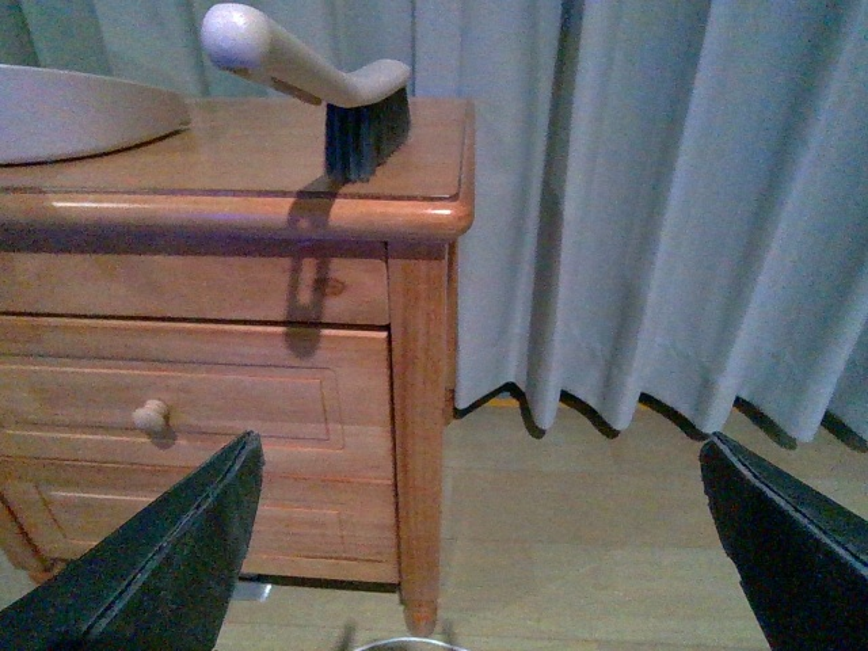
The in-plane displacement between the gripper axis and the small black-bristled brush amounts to 7.2 cm to the left and 6.3 cm up.
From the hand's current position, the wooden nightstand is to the left.
